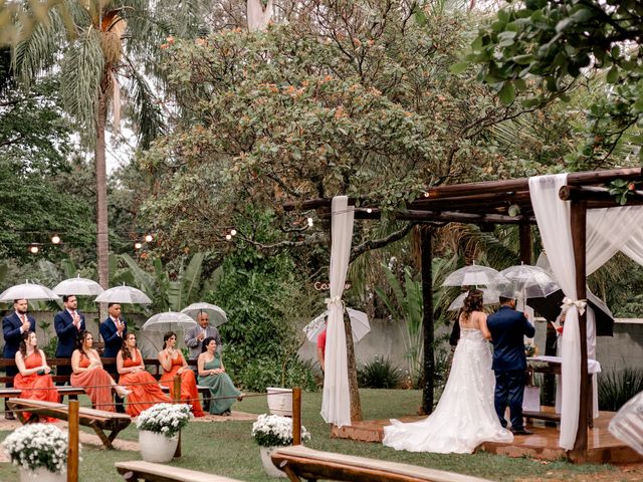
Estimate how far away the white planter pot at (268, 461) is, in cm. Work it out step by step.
Edge pixels: (269, 446), (276, 477)
True span ≈ 32.5 cm
Span in the image = √((276 − 269)² + (477 − 446)²) = 32 px
Focal length ≈ 1010 px
Depth = focal length × true span ÷ span in the image = 1010 × 32.5 ÷ 32 = 1025.8 cm
